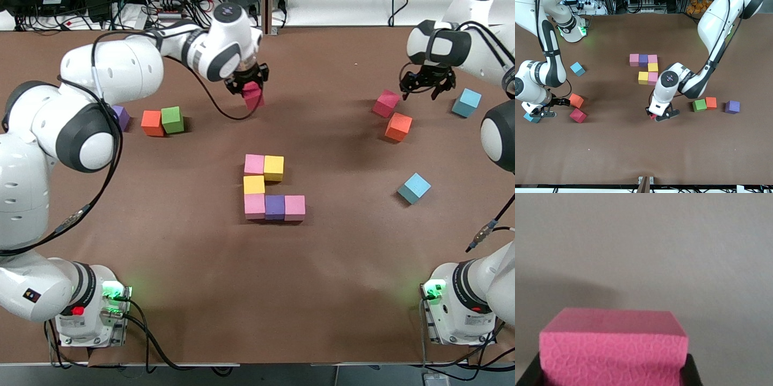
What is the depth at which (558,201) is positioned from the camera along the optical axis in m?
0.233

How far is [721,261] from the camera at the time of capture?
259 mm

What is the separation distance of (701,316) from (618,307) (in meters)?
0.063

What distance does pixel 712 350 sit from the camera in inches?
10.65

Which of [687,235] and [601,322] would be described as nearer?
[601,322]

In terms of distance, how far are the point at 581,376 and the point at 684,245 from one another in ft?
0.464

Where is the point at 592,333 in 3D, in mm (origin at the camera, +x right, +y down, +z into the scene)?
(-21, 17, 139)

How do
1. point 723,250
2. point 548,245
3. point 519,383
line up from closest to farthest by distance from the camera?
point 519,383
point 548,245
point 723,250

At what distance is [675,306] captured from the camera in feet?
0.853

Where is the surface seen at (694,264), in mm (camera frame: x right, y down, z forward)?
(37, -19, 256)

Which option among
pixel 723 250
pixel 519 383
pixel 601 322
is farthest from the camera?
pixel 723 250

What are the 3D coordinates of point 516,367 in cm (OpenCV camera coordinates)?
(-9.1, 5.6, 24.9)

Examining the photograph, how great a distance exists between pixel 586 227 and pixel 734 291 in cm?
12.2

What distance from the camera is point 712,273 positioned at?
260mm

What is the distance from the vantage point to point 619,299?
0.252 metres

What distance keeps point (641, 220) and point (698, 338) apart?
99 mm

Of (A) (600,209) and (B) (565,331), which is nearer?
(B) (565,331)

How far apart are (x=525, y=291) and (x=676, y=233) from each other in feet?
0.380

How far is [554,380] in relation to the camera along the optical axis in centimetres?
14.1

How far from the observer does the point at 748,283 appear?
26.6cm

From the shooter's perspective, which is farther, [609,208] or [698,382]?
[609,208]

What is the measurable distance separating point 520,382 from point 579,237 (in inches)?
5.07

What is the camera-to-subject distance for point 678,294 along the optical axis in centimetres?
25.8
